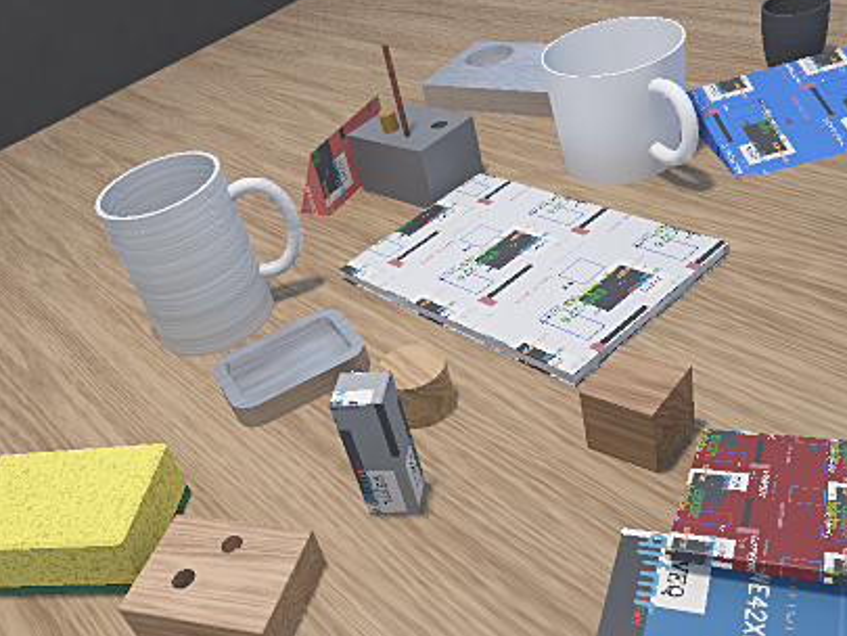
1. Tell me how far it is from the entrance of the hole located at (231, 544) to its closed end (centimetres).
0.9
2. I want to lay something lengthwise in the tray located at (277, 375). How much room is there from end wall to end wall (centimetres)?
7.2
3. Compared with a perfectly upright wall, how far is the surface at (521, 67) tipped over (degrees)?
89
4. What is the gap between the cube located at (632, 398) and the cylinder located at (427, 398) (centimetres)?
8.1
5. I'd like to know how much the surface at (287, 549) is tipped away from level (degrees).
1
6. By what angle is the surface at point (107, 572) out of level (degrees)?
89
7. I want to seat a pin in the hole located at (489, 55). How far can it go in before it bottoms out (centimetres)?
0.9
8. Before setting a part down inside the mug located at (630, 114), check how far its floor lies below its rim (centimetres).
8.1
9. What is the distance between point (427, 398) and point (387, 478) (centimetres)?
6.6
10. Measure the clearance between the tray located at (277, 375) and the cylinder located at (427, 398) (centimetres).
3.2
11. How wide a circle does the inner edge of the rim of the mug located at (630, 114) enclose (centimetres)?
9.2
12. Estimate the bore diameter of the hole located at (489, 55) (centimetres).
4.4
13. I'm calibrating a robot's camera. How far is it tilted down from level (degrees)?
35
